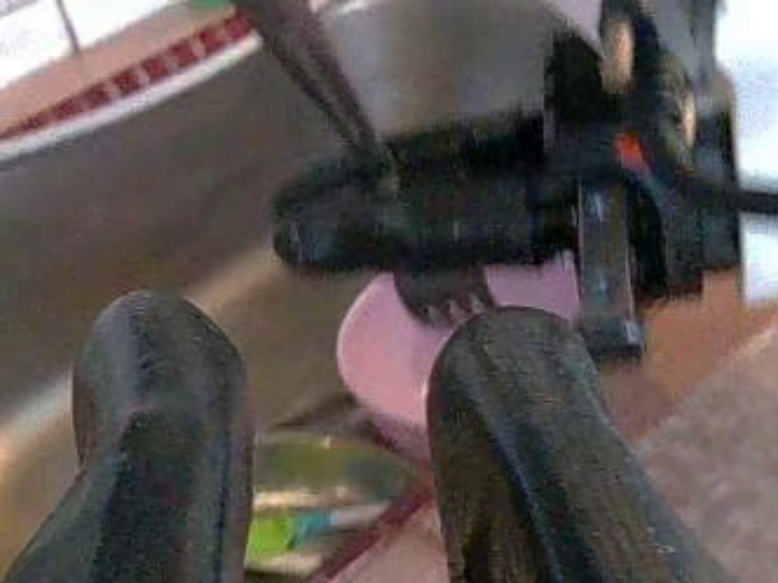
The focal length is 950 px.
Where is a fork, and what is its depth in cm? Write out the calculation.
Position in the image: (441, 300)
Edges: (402, 301), (491, 295)
Size in the image = √((491 − 402)² + (301 − 295)²) = 89 px
Real size ≈ 2.3 cm
Depth = focal length × real size ÷ size in the image = 950 × 2.3 ÷ 89 = 24.6 cm
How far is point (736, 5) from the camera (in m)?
0.172
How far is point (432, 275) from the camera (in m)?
0.240
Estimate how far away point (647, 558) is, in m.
0.064
